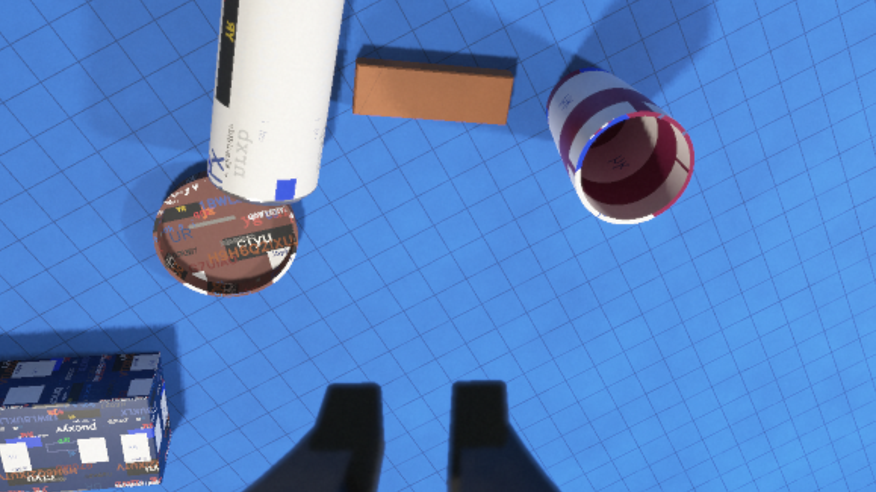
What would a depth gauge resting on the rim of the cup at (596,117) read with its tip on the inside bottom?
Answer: 7.9 cm
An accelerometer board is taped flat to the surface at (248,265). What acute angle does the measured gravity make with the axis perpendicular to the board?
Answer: 0°
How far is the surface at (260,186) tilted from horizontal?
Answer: 1°
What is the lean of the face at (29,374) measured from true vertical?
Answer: 0°
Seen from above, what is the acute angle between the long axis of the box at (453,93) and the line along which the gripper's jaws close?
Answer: 9°
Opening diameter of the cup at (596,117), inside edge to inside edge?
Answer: 5.3 cm
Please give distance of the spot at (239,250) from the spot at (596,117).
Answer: 21.0 cm
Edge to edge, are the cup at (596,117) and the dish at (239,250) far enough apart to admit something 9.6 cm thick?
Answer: yes
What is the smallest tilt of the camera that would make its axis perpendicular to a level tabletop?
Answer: 31°
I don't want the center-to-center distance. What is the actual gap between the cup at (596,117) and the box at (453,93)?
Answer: 2.2 cm
